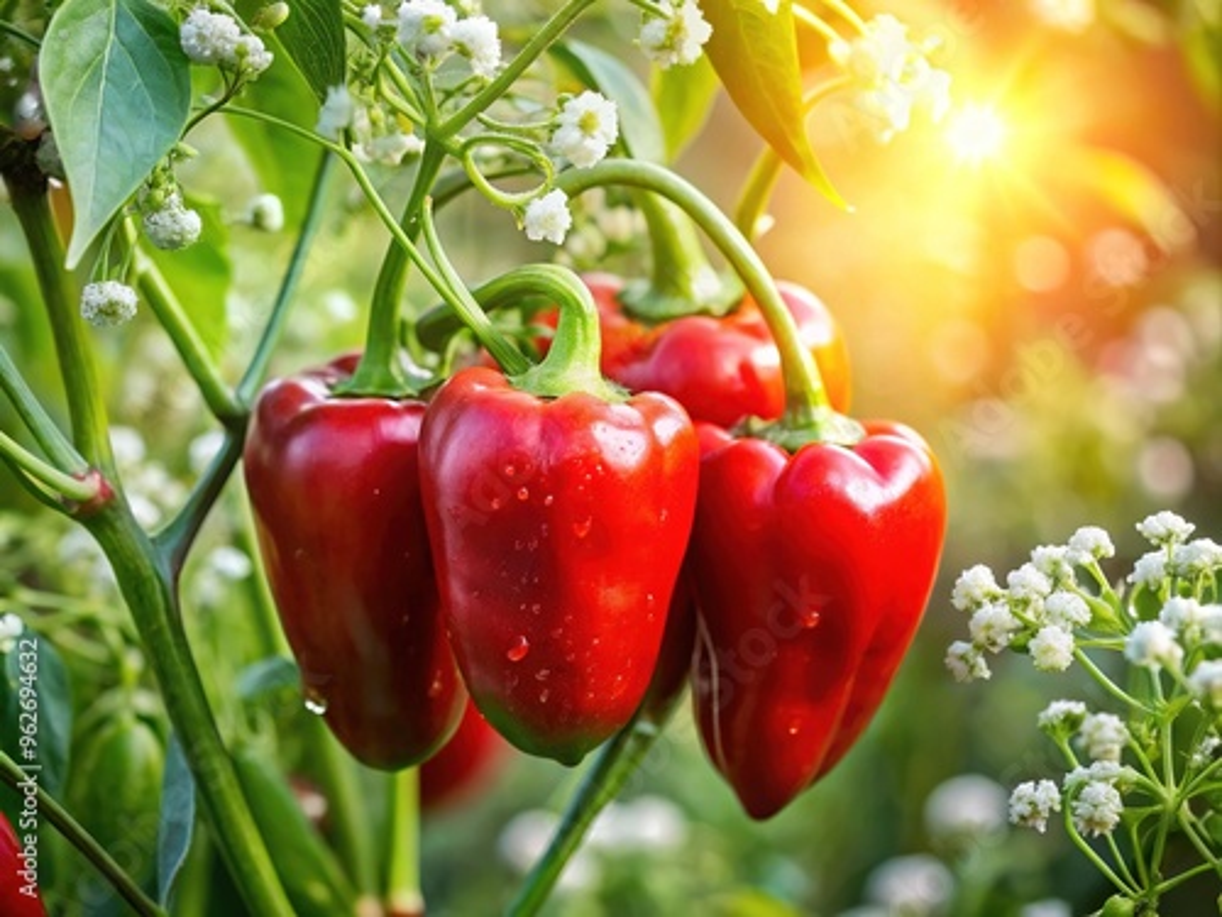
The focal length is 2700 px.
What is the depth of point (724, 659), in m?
0.669
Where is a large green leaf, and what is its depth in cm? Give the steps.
Location: (621, 94)
Opposite edges: (575, 42), (663, 160)
Size in the image = √((663 - 575)² + (160 - 42)²) = 147 px
Actual size ≈ 3.8 cm
Depth = focal length · actual size / size in the image = 2700 · 3.8 / 147 = 69.8 cm
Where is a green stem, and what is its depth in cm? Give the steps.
Location: (758, 287)
Opposite edges: (624, 160), (854, 441)
Size in the image = √((854 - 624)² + (441 - 160)²) = 363 px
Actual size ≈ 8.7 cm
Depth = focal length · actual size / size in the image = 2700 · 8.7 / 363 = 64.7 cm
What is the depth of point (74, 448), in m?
0.642
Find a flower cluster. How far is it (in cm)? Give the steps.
Location: (890, 77)
Opposite edges: (859, 37), (934, 118)
Size in the image = √((934 - 859)² + (118 - 37)²) = 110 px
Actual size ≈ 2.6 cm
Depth = focal length · actual size / size in the image = 2700 · 2.6 / 110 = 63.8 cm
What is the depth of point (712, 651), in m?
0.673
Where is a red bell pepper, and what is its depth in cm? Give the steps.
Location: (353, 563)
Opposite edges: (304, 372), (402, 764)
Size in the image = √((402 - 304)² + (764 - 372)²) = 404 px
Actual size ≈ 9.7 cm
Depth = focal length · actual size / size in the image = 2700 · 9.7 / 404 = 64.8 cm
